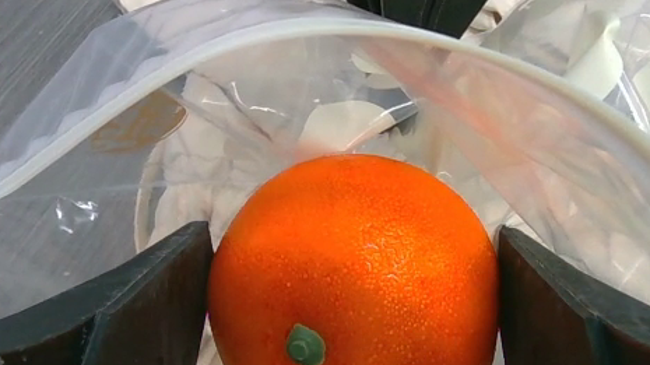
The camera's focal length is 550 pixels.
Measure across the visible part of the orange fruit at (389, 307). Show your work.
Actual size ≈ 6.6 cm
Endpoints: (208, 307), (496, 307)
Size in the image = 496 − 208 = 288 px
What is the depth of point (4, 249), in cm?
26.0
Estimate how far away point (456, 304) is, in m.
0.115
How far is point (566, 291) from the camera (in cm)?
9.7
